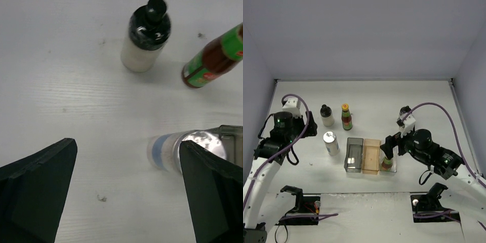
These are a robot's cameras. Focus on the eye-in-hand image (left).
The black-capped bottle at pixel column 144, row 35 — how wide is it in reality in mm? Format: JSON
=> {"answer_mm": 56}
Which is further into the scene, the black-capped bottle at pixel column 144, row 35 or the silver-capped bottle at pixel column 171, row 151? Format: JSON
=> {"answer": "black-capped bottle"}
